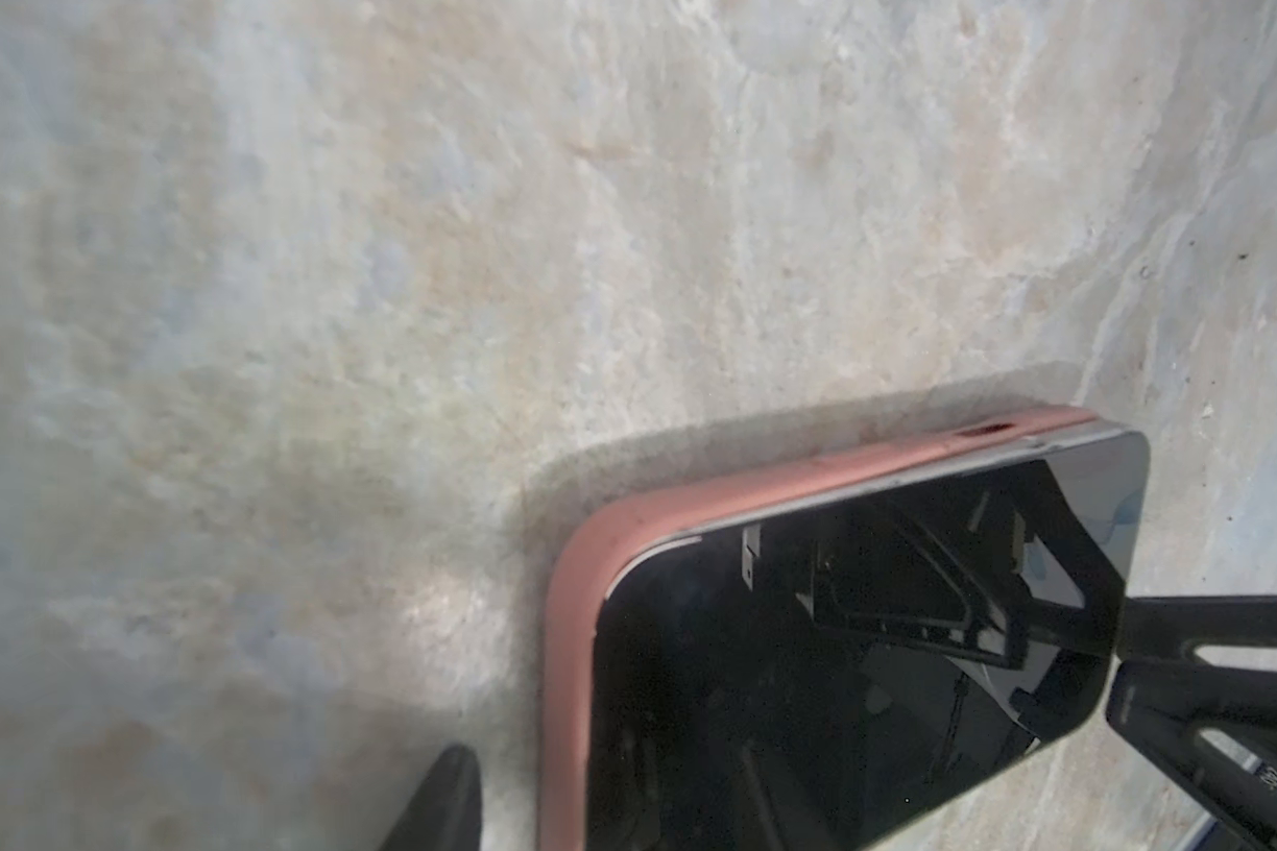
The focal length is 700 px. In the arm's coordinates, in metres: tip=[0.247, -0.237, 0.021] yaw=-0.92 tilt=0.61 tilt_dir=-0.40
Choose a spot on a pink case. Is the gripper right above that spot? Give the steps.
Pink case: at (563, 713)
Spot straight below the gripper: (597, 779)
Gap right in the picture ~ -0.003 m
Gap up in the picture ~ 0.009 m
Picture right, in the arm's axes = (cos(yaw), sin(yaw)) = (cos(-0.92), sin(-0.92)) = (0.606, -0.796)
Picture up, in the arm's axes = (-sin(yaw), cos(yaw)) = (0.796, 0.606)
Move = gap right * picture right + gap up * picture up = -0.003 * (0.606, -0.796) + 0.009 * (0.796, 0.606) = (0.005, 0.008) m
Target = tip + move = (0.247, -0.237) + (0.005, 0.008) = (0.252, -0.229) m
Length of the move = sqrt(0.005**2 + 0.008**2) = 0.009 m
Lined up (within 0.02 m)? 0.009 < 0.02, so yes
